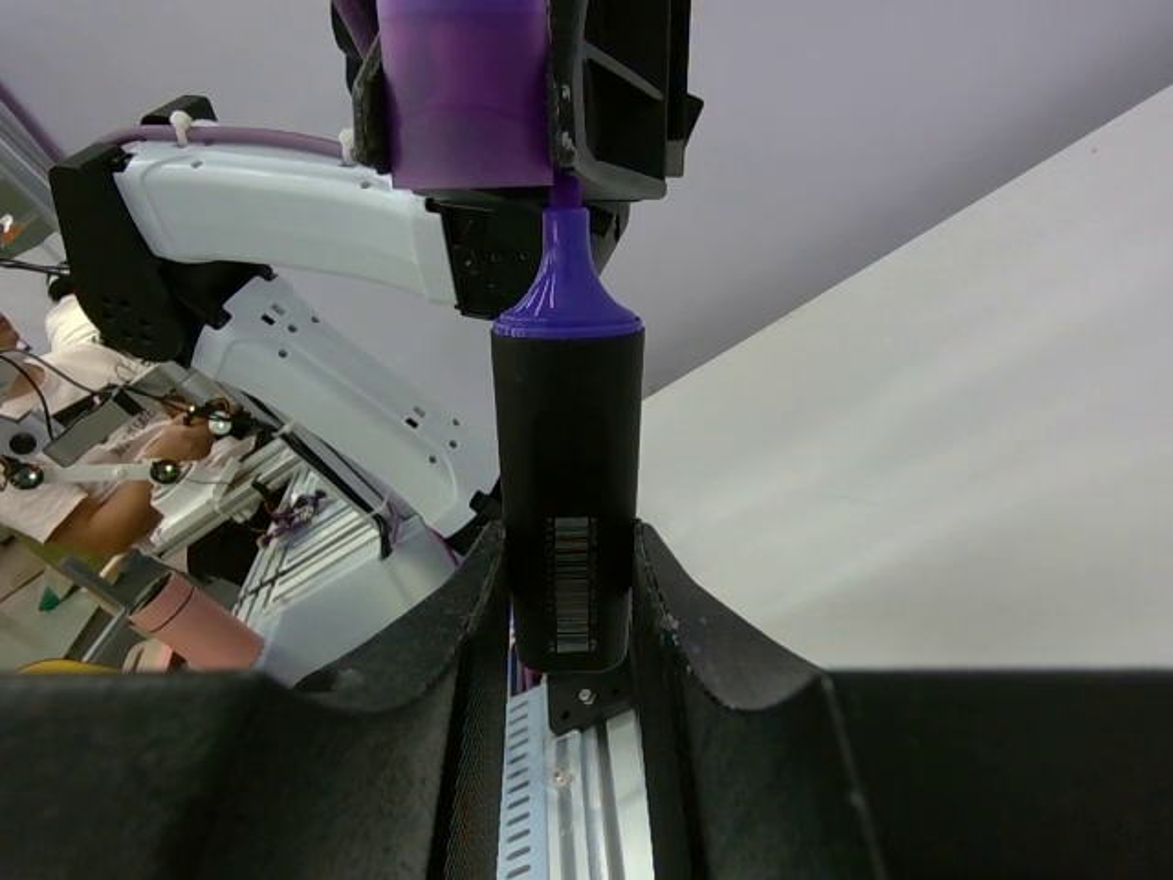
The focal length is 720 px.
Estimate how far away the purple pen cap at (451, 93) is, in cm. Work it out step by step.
True size ≈ 2.4 cm
Edge pixels: (388, 96), (544, 90)
Apparent size = √((544 − 388)² + (96 − 90)²) = 156 px
Depth = focal length × true size ÷ apparent size = 720 × 2.4 ÷ 156 = 11.1 cm
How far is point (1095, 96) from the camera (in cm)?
68.6
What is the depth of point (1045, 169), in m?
0.64
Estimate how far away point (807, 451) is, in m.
0.56
